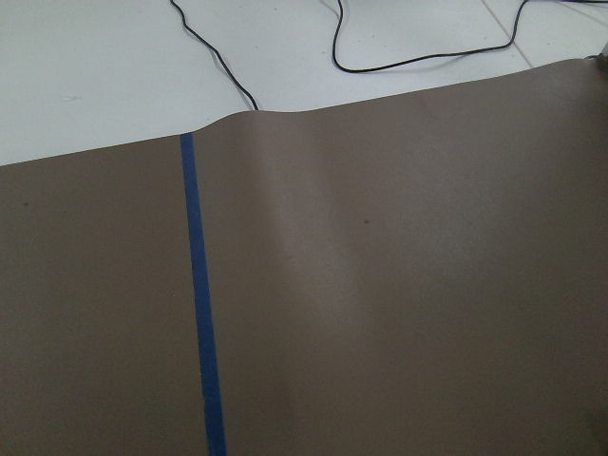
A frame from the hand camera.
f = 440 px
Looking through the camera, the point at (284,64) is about 55.9 cm away.
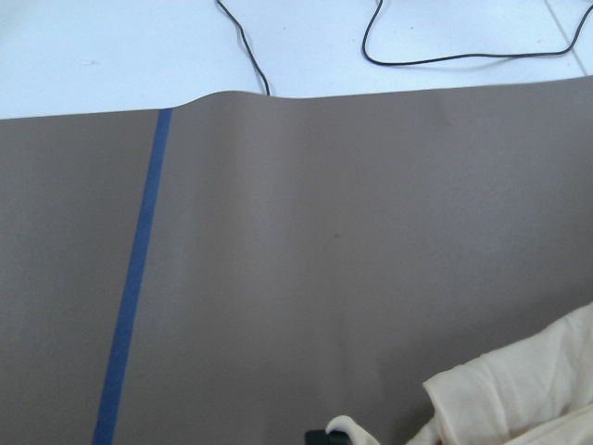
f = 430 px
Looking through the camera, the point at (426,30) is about 53.8 cm away.
